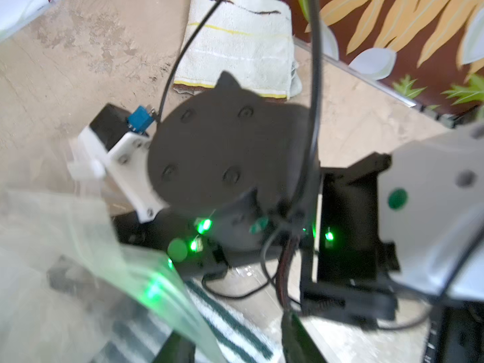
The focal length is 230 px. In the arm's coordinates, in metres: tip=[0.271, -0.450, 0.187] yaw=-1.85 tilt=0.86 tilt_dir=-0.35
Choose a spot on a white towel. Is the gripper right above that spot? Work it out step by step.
White towel: pixel (242, 43)
Spot straight below the gripper: (229, 305)
Offset right in the picture ≈ 0.013 m
Offset up in the picture ≈ 0.357 m
Picture right, in the arm's axes = (cos(yaw), sin(yaw)) = (cos(-1.85), sin(-1.85)) = (-0.276, -0.961)
Picture up, in the arm's axes = (-sin(yaw), cos(yaw)) = (0.961, -0.276)
Move = offset right × picture right + offset up × picture up = 0.013 × (-0.276, -0.961) + 0.357 × (0.961, -0.276) = (0.339, -0.111) m
New position = tip + move = (0.271, -0.450) + (0.339, -0.111) = (0.610, -0.561) m
Length of the move = √(0.339² + (-0.111)²) = 0.357 m
Lined up (within 0.02 m)? 0.357 ≥ 0.02, so no
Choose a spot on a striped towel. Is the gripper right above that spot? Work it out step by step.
Striped towel: pixel (140, 349)
Spot straight below the gripper: (229, 305)
Offset right in the picture ≈ -0.092 m
Offset up in the picture ≈ -0.038 m
Picture right, in the arm's axes = (cos(yaw), sin(yaw)) = (cos(-1.85), sin(-1.85)) = (-0.276, -0.961)
Picture up, in the arm's axes = (-sin(yaw), cos(yaw)) = (0.961, -0.276)
Move = offset right × picture right + offset up × picture up = -0.092 × (-0.276, -0.961) + (-0.038) × (0.961, -0.276) = (-0.011, 0.099) m
New position = tip + move = (0.271, -0.450) + (-0.011, 0.099) = (0.260, -0.351) m
Length of the move = √((-0.011)² + 0.099²) = 0.100 m
Lined up (within 0.02 m)? 0.100 ≥ 0.02, so no
